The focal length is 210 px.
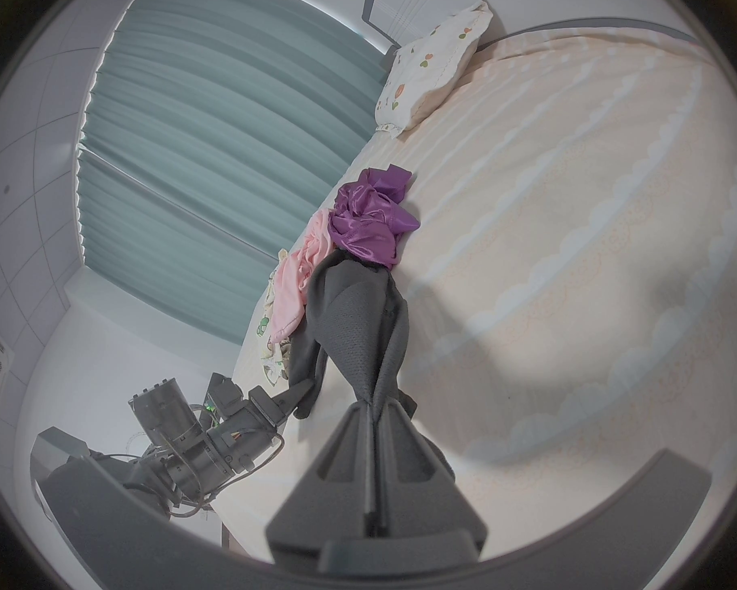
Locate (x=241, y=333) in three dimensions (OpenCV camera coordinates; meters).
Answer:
(-1.651, 0.502, 2.458)

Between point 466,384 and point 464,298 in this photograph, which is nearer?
point 466,384

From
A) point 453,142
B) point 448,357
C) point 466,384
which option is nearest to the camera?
point 466,384

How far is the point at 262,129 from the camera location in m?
1.055

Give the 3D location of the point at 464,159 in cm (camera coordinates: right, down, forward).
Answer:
(12.4, -17.6, 22.8)

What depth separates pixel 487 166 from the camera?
0.189m

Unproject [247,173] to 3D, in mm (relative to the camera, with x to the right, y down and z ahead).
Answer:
(-865, -865, 1242)

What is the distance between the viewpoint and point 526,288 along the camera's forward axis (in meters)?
0.118

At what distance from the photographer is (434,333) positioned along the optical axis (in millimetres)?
165

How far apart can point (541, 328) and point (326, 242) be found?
0.303 m

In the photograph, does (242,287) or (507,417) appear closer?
(507,417)

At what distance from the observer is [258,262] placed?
176.6 centimetres

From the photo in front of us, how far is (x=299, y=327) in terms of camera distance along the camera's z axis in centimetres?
33.7

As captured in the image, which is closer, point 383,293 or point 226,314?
point 383,293

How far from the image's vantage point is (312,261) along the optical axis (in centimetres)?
33.0

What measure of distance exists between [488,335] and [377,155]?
67.8 centimetres

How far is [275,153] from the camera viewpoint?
118.7 cm

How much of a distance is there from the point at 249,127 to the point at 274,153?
247 millimetres

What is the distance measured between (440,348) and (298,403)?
206 mm

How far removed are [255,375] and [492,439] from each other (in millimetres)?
711

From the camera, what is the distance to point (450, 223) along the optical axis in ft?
0.673

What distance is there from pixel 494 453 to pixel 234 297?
8.048 feet

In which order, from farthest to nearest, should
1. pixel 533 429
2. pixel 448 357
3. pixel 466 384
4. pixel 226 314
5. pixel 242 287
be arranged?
1. pixel 226 314
2. pixel 242 287
3. pixel 448 357
4. pixel 466 384
5. pixel 533 429
